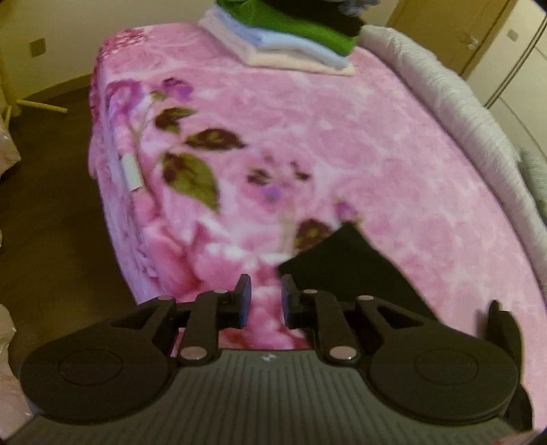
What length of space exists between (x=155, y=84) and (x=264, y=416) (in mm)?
367

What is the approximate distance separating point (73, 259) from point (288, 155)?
0.756m

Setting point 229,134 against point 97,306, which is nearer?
point 229,134

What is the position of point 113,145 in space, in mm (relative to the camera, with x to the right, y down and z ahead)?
(-185, -91, 249)

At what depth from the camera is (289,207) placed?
25.2 cm

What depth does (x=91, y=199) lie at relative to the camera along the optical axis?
0.743 metres

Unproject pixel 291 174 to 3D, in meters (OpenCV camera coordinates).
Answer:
(0.021, -0.054, 0.277)

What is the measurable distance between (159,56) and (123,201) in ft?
0.857

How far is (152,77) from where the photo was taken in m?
0.291

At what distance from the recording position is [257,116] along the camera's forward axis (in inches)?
12.21

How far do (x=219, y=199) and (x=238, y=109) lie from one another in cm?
14.7

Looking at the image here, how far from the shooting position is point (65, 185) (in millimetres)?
732

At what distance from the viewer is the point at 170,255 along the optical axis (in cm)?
19.3

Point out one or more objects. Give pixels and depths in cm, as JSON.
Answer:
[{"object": "pink floral blanket", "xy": [307, 143], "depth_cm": 31.8}]

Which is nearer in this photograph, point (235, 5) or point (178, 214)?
point (178, 214)

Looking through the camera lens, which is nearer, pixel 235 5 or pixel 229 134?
pixel 229 134

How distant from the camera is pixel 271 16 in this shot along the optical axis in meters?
0.319

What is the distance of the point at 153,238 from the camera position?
0.195m
